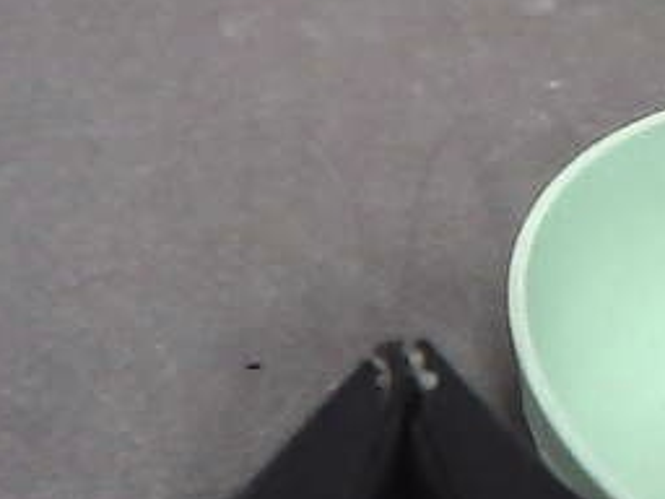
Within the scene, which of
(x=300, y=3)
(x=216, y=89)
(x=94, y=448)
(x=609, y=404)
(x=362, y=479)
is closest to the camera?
(x=362, y=479)

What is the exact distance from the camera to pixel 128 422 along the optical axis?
0.31m

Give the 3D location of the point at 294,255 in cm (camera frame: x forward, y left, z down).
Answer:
(36.2, 1.1, 0.2)

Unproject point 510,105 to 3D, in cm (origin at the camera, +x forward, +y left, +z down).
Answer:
(42.1, -6.4, -5.2)

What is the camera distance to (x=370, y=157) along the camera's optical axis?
40.0 centimetres

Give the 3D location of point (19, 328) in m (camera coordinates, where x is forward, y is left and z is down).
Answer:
(0.345, 0.089, 0.022)

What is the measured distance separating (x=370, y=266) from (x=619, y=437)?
0.11 meters

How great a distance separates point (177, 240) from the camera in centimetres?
37.2

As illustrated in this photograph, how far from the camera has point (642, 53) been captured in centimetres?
44.3

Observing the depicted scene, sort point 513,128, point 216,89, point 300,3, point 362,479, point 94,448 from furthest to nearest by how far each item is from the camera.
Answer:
point 300,3
point 216,89
point 513,128
point 94,448
point 362,479

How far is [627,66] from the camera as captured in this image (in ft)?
1.43

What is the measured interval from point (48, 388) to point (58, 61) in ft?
0.61

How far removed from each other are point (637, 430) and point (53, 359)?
0.16 m

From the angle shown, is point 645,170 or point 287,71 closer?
point 645,170

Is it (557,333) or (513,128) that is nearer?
(557,333)

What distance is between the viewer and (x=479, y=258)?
35.3 cm

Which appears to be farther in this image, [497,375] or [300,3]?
[300,3]

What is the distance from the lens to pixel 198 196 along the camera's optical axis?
39.1cm

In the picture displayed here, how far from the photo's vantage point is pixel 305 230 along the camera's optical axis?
371 mm

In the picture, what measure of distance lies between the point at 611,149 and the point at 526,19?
0.23m

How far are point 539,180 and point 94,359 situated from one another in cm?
15.1

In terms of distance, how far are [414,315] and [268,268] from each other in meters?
0.05

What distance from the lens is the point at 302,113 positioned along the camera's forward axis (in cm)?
42.6
